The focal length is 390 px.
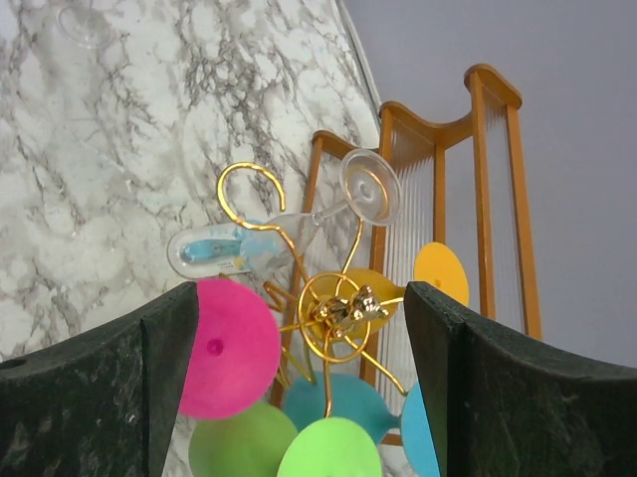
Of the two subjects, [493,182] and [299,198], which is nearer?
[493,182]

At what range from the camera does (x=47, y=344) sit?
1.367 feet

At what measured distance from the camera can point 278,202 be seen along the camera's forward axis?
25.44 inches

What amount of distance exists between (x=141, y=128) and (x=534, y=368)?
0.588 m

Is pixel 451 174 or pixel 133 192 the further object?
pixel 451 174

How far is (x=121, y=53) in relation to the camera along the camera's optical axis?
0.561m

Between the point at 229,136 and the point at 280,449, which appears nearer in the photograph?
the point at 280,449

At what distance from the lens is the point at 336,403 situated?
343mm

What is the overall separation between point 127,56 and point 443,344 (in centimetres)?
63.0

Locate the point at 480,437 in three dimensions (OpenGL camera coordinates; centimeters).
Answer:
(3.5, -4.3, -8.4)

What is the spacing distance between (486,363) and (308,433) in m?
0.178

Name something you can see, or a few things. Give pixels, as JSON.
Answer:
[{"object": "gold wire rack", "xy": [333, 312]}]

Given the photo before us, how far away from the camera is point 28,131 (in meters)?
0.464

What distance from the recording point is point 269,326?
230mm

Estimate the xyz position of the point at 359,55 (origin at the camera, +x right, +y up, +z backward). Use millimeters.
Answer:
(91, 429, -902)

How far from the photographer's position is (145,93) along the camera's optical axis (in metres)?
0.564

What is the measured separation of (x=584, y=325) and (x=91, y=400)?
73.6 cm

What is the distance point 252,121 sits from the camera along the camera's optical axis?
0.663m
